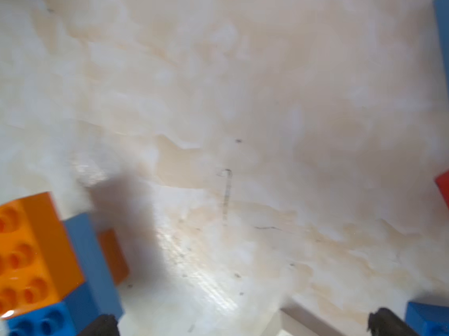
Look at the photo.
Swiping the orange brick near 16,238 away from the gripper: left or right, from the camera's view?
left
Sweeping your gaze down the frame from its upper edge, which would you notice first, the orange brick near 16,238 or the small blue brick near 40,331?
the orange brick
